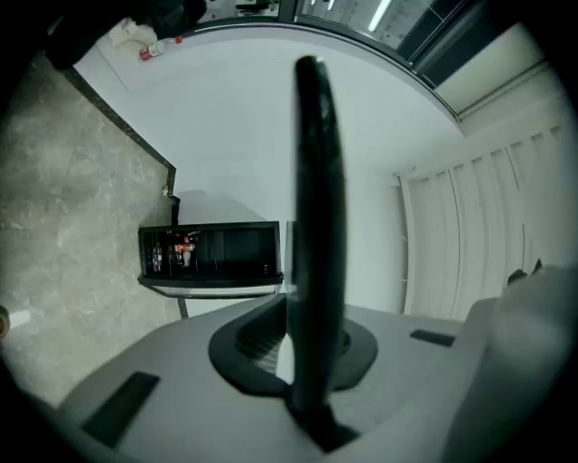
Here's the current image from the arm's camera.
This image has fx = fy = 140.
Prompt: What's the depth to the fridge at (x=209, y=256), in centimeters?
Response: 104.6cm

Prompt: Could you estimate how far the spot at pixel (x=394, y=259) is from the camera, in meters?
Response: 1.433m

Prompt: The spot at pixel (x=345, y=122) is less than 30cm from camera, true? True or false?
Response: false

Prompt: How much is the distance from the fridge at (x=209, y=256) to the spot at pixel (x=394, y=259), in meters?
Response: 2.021m

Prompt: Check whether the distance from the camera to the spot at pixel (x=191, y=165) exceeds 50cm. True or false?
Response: true

